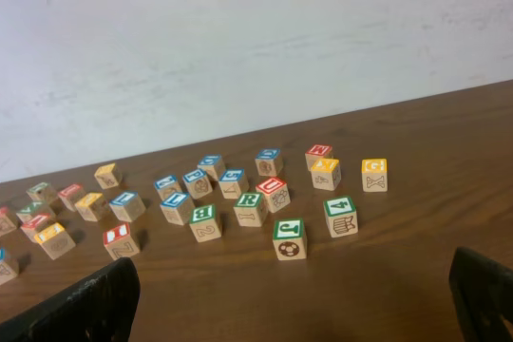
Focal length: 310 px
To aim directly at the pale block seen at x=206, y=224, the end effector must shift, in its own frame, down.
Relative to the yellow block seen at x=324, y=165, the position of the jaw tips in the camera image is lower.
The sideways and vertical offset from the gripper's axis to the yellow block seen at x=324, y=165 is 4.8 centimetres to the right and 9.3 centimetres down.
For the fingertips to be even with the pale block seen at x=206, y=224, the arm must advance 22.8 centimetres.
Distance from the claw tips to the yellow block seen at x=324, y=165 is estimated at 31.7 centimetres.
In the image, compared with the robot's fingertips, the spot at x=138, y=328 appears lower.
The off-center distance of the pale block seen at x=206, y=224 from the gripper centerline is 9.5 centimetres to the left.
